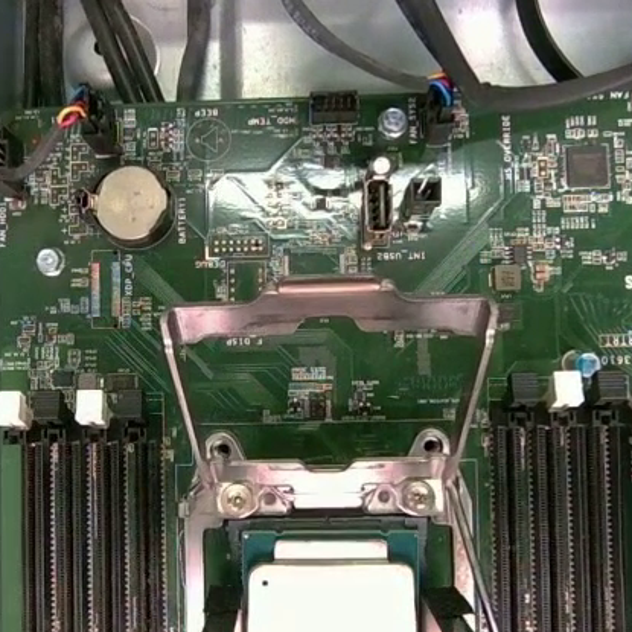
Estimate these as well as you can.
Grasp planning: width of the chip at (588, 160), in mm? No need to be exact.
11 millimeters
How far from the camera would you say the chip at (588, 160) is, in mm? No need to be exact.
161 millimeters
